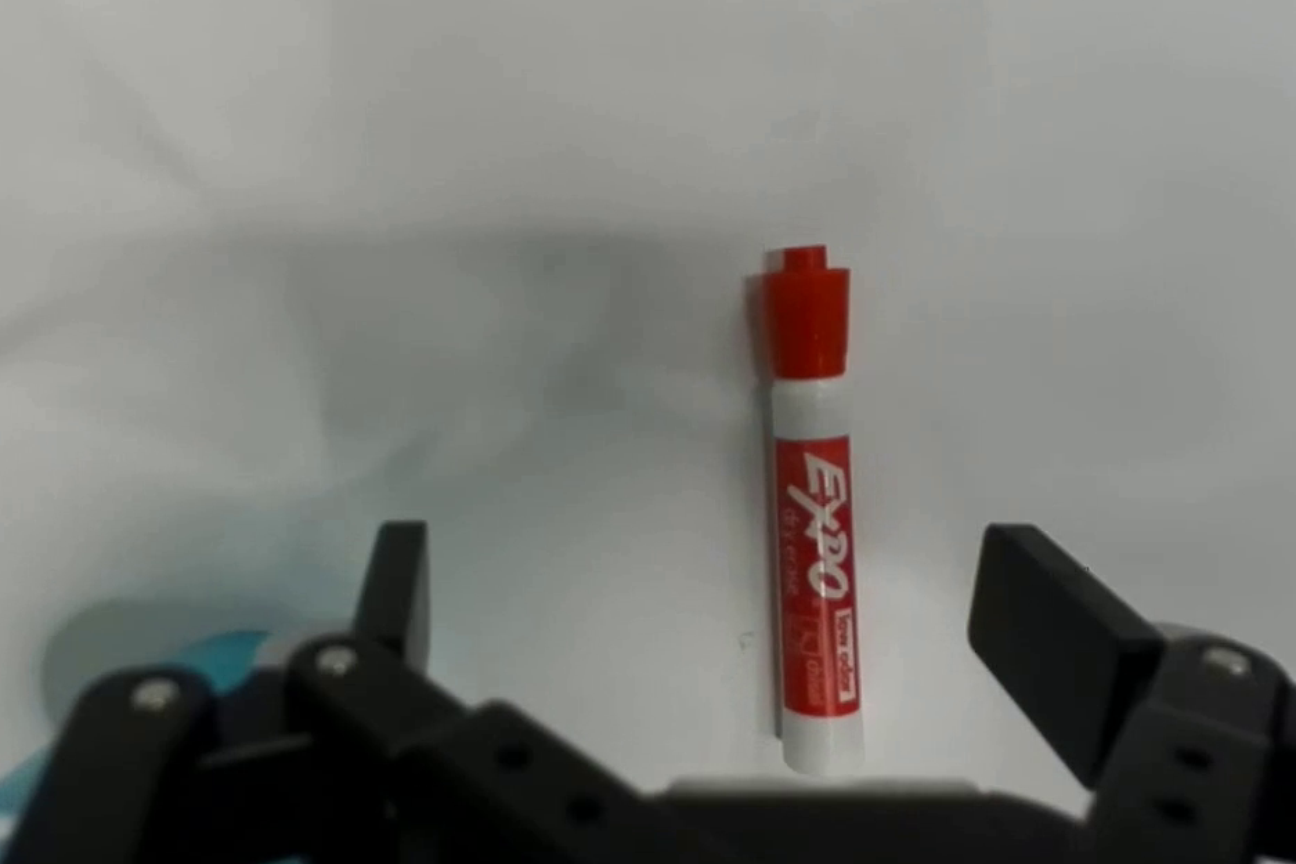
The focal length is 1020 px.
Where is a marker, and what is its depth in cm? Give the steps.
Pixel: (804, 285)
Opposite edges: (772, 512), (851, 509)
Size in the image = √((851 − 772)² + (512 − 509)²) = 79 px
Physical size ≈ 1.7 cm
Distance from the camera = focal length × physical size / size in the image = 1020 × 1.7 / 79 = 21.9 cm
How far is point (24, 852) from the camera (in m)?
0.086
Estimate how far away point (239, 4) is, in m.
0.226
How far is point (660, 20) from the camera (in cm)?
22.2
